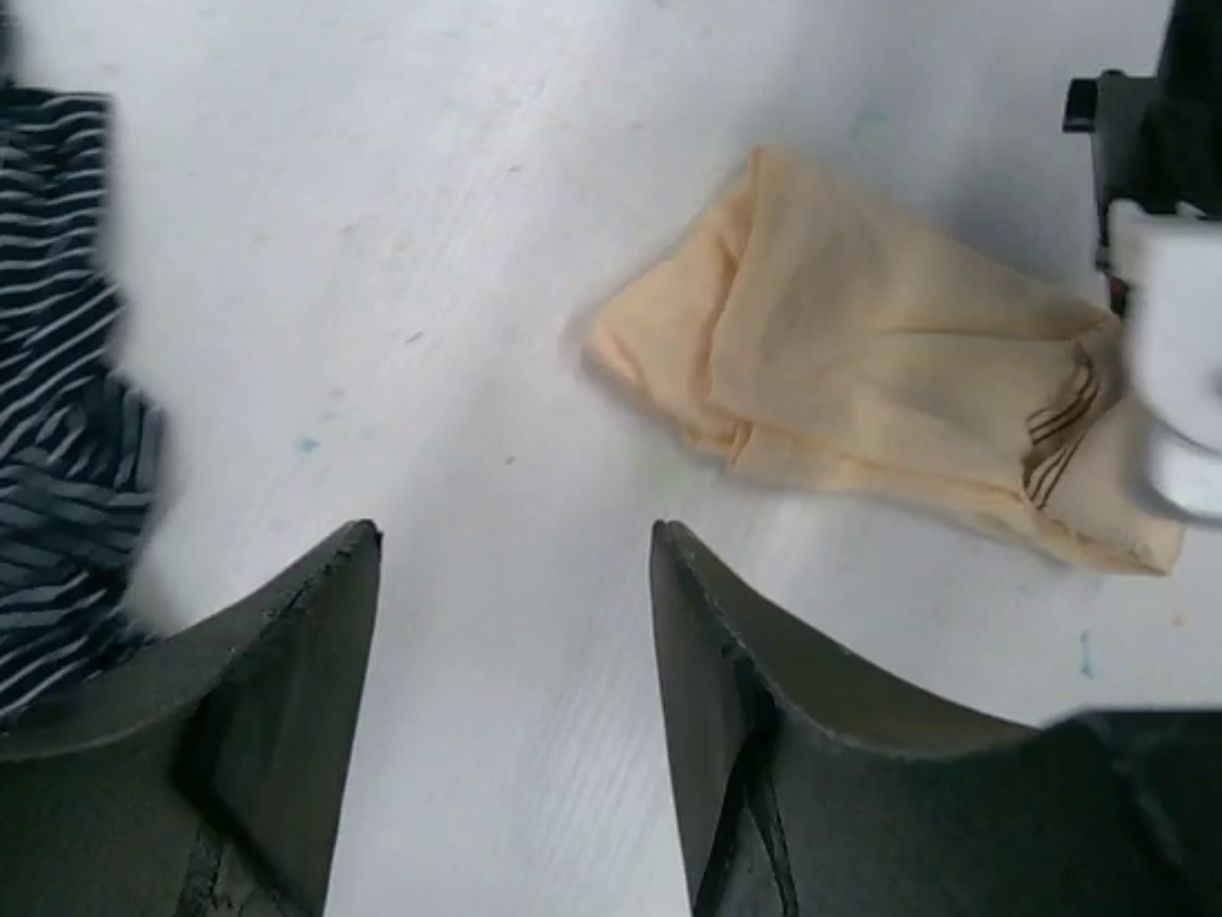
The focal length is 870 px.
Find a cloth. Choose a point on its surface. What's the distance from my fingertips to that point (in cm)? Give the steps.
Where the fingertips would meet: pixel (518, 535), depth ≈ 14.8 cm
Cloth: pixel (822, 341), depth ≈ 29.1 cm
Forward = object depth - fingertip depth = 29.1 - 14.8 = 14.3 cm
Right of the fingertips ≈ 9.4 cm
Down from the fingertips ≈ -4.1 cm
Distance = sqrt(forward^2 + right^2 + down^2) = sqrt(14.3^2 + 9.4^2 + (-4.1)^2) = 17.6 cm
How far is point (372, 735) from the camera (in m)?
0.267
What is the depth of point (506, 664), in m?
0.273
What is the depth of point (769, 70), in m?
0.295
